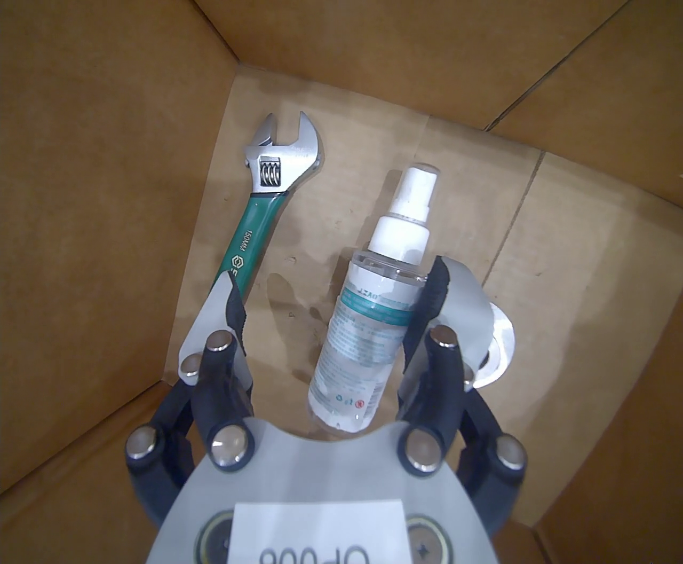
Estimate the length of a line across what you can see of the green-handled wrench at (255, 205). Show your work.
True size ≈ 10.3 cm
Edges: (216, 277), (306, 116)
Size in pixels = sqrt((306 - 216)^2 + (277 - 116)^2) = 184 px
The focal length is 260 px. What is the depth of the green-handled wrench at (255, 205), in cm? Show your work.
Depth = focal length * true size / size in pixels = 260 * 10.3 / 184 = 14.6 cm
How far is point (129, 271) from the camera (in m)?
0.12
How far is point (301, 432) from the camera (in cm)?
17.2
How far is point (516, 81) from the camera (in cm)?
8.6
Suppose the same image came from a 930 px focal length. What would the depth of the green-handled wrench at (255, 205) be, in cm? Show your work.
Depth = focal length * true size / size in pixels = 930 * 10.3 / 184 = 52.1 cm
